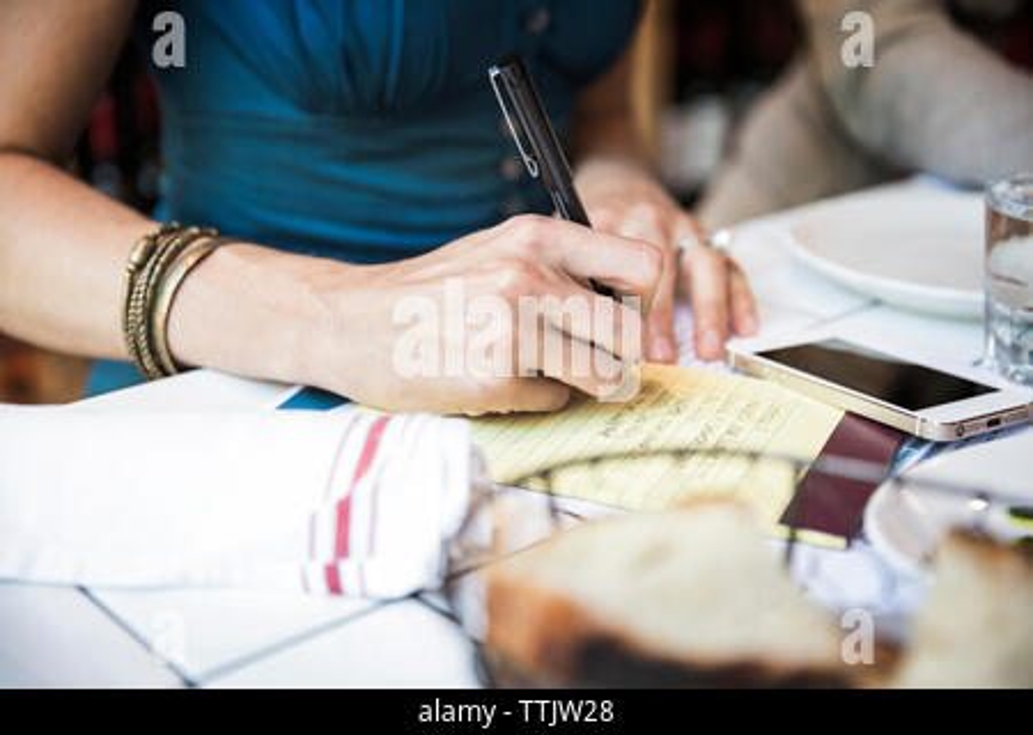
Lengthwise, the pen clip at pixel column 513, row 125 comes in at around 4.7 centimeters.
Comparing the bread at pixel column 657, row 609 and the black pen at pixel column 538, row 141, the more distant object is the black pen.
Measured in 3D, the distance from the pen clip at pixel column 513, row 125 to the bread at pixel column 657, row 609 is 21.7 centimeters.
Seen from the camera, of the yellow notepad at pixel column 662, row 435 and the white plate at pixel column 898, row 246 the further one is the white plate.
